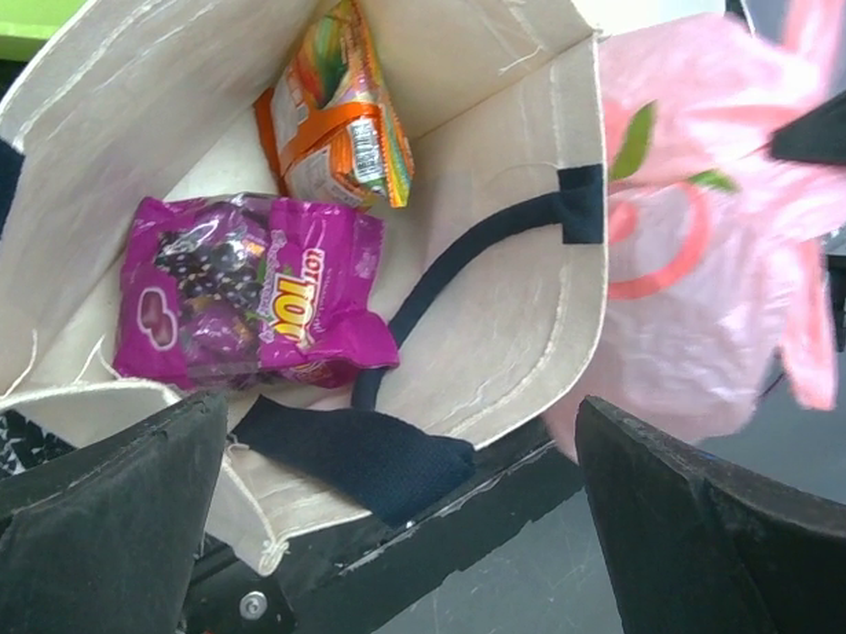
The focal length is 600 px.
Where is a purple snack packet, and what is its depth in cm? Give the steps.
Location: (249, 267)
Endpoints: (121, 293), (370, 289)
Apparent size = √((370 - 121)² + (293 - 289)²) = 249 px
True size ≈ 15.6 cm
Distance from the camera = focal length · true size / apparent size = 600 · 15.6 / 249 = 37.6 cm
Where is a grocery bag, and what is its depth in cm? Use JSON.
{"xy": [124, 120], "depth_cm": 26.3}
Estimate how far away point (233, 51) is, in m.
0.31
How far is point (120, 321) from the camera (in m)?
0.37
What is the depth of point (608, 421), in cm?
12.7
